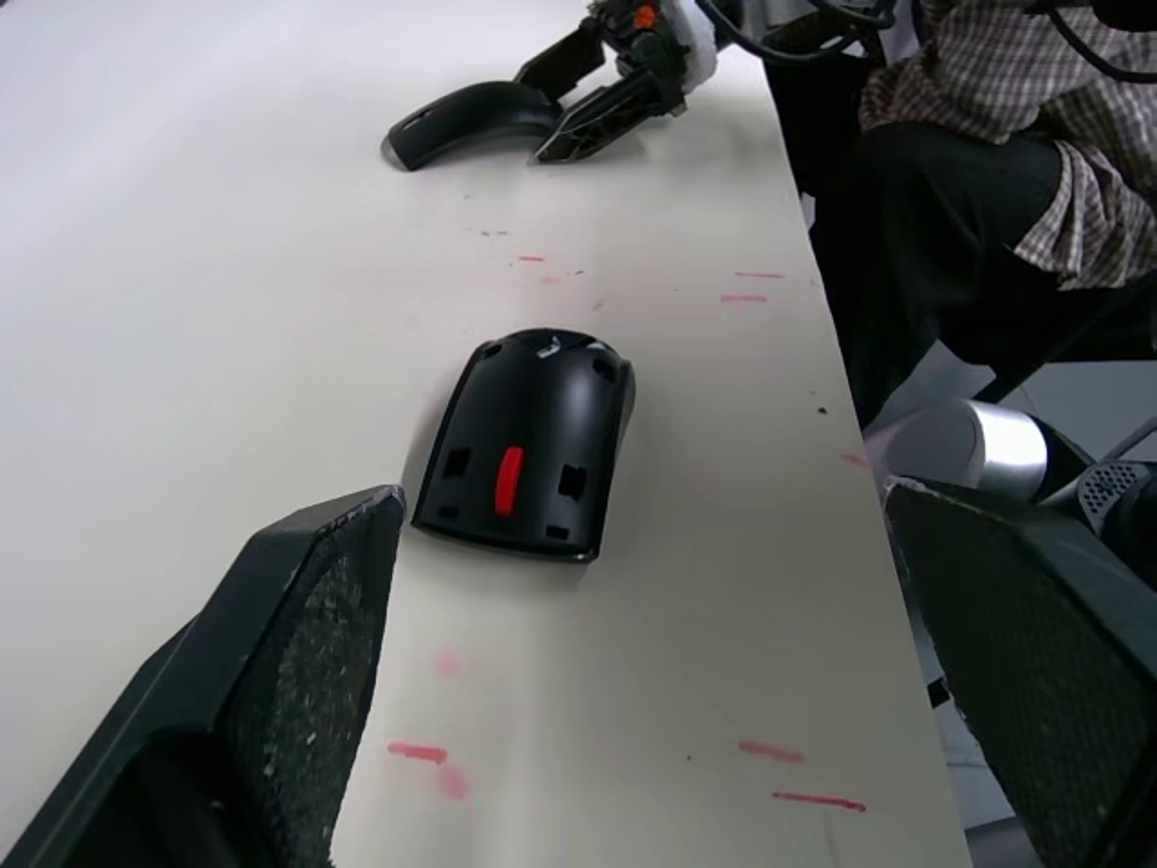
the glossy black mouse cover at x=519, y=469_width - 6 cm
